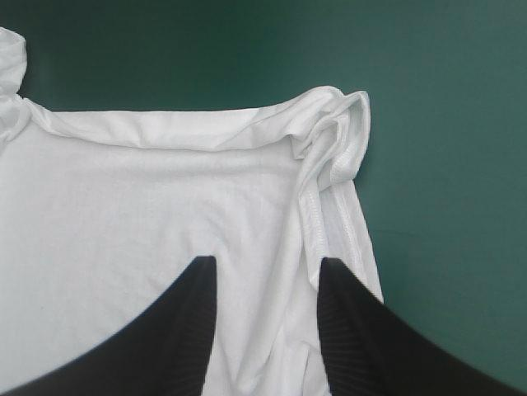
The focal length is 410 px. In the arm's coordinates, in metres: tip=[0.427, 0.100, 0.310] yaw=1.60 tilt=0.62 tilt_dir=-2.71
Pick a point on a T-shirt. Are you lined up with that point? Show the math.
T-shirt: pixel (149, 207)
Going straight down, the gripper lands at: (335, 272)
Error right in the picture ≈ -0.173 m
Error up in the picture ≈ 0.056 m
Picture right, in the arm's axes = (cos(yaw), sin(yaw)) = (cos(1.60), sin(1.60)) = (-0.029, 1.000)
Picture up, in the arm's axes = (-sin(yaw), cos(yaw)) = (-1.000, -0.029)
Move = error right · picture right + error up · picture up = -0.173 · (-0.029, 1.000) + 0.056 · (-1.000, -0.029) = (-0.051, -0.175) m
New position = tip + move = (0.427, 0.100) + (-0.051, -0.175) = (0.376, -0.075) m
Length of the move = √((-0.051)² + (-0.175)²) = 0.182 m
Lined up (within 0.02 m)? 0.182 ≥ 0.02, so no
